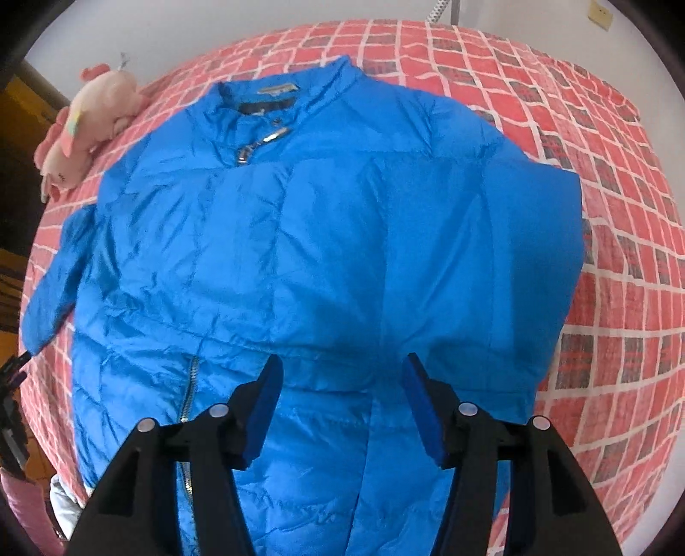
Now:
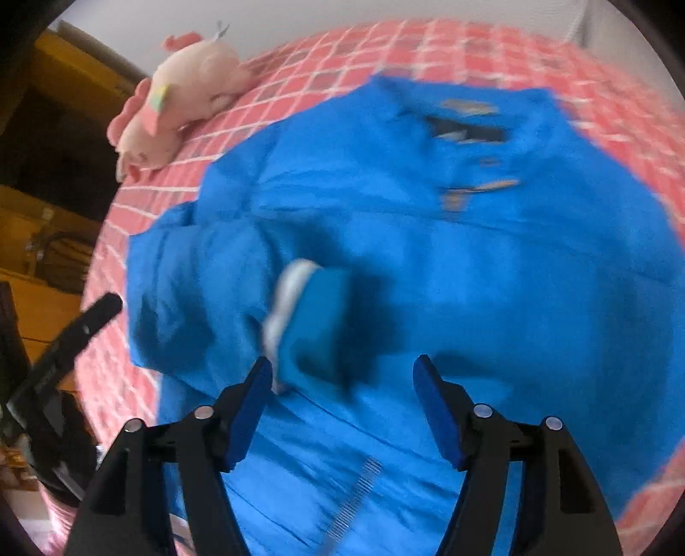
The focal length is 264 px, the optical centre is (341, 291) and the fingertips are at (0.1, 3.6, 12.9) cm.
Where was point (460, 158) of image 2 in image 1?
[253, 124]
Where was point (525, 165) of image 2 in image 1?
[304, 114]
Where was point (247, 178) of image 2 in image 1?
[125, 177]
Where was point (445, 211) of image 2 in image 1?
[237, 164]
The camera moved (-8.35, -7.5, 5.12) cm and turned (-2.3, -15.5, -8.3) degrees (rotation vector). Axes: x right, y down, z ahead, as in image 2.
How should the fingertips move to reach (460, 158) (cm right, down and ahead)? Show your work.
Match in image 1: (253, 124)
Lens distortion: too large to triangulate
Estimated depth: about 14.9 cm
Right of the camera: about 8.0 cm
Down from the camera: about -9.1 cm
Offset = (right, down, depth) - fingertips = (8.0, -9.1, 14.9) - (0.1, 3.6, 12.9) = (7.9, -12.7, 2.0) cm
Would the fingertips close on that exact spot? no
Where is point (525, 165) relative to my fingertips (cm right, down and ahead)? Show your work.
Match in image 1: (304, 114)
Lens distortion: too large to triangulate
Estimated depth: about 13.0 cm
Right of the camera: about 12.4 cm
Down from the camera: about -8.5 cm
Offset = (right, down, depth) - fingertips = (12.4, -8.5, 13.0) - (0.1, 3.6, 12.9) = (12.3, -12.1, 0.1) cm
Would the fingertips close on that exact spot? no
